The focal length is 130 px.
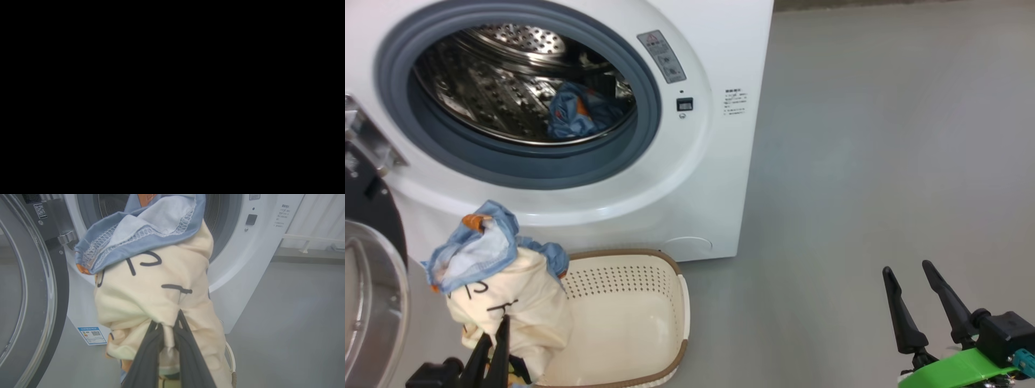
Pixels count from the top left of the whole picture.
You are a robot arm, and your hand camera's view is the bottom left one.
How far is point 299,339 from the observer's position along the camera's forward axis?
572 mm

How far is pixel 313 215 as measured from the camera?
112.7cm

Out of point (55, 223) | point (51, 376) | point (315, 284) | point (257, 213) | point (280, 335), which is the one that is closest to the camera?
point (55, 223)

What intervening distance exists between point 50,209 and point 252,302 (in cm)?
89.6

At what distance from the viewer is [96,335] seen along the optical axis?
45.0 cm

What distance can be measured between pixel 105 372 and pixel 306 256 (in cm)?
182.1

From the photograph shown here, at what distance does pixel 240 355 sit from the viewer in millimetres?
509

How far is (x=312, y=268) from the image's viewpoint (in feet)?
3.815

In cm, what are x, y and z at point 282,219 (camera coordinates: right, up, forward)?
(25.0, 16.1, 28.9)

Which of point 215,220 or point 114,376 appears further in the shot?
point 114,376

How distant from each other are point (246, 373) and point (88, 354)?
0.572 meters

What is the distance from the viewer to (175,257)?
10.8cm

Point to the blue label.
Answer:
[92, 335]

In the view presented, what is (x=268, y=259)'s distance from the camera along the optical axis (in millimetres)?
353

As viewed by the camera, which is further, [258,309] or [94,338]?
[258,309]

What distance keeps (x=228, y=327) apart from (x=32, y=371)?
57.5 cm

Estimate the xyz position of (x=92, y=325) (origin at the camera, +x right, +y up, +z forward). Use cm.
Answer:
(-25.2, -11.3, 41.6)

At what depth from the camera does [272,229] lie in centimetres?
30.2
